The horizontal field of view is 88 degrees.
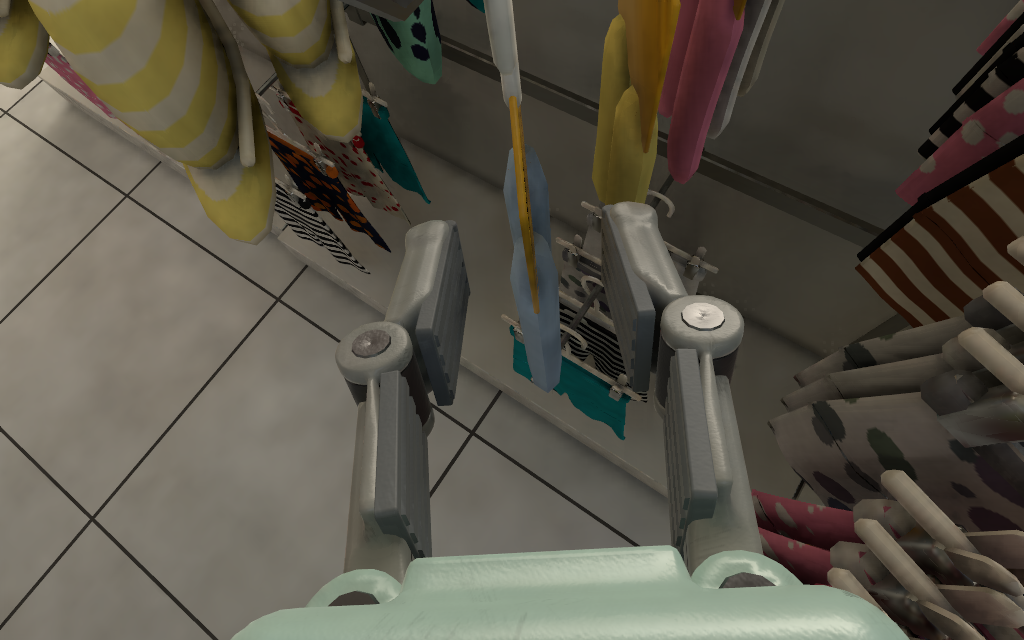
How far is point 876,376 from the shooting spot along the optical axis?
24.5 cm

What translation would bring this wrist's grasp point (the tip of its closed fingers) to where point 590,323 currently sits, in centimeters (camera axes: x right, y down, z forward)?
(9.6, 1.4, 55.0)

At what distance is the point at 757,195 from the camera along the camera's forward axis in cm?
62.9

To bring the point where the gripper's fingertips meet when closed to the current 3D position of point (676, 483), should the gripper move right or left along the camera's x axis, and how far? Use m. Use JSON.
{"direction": "right", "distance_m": 0.021}

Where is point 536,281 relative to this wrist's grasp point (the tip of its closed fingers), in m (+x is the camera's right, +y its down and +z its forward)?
(0.003, -0.003, 0.043)

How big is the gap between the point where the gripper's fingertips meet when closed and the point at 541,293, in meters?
0.053

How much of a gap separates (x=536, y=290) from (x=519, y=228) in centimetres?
5.6

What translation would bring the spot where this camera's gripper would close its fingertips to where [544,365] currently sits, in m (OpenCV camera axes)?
(0.010, 0.031, 0.113)

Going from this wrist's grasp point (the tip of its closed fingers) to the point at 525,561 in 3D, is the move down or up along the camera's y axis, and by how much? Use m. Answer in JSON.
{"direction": "down", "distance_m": 0.038}

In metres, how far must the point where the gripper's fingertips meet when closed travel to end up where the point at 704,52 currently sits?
0.184

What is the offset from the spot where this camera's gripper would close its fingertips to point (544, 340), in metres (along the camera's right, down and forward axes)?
(0.008, 0.018, 0.085)

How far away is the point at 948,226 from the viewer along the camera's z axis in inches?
11.07

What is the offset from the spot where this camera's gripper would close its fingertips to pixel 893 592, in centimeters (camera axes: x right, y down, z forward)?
(11.2, 9.4, 2.8)

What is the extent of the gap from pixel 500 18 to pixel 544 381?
0.194 metres

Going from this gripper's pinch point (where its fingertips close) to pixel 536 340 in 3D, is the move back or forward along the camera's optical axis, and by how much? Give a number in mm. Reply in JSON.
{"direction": "forward", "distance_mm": 86}

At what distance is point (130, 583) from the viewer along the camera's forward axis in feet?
3.444

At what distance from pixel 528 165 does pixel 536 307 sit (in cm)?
5.8

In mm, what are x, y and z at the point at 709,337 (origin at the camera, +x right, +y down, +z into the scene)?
(36, 3, 96)

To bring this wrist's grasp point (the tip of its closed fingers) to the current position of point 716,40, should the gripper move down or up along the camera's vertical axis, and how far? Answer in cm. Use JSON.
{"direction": "up", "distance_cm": 11.6}

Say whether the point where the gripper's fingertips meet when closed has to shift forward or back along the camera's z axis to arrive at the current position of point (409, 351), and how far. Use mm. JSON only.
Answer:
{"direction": "back", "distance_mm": 32}
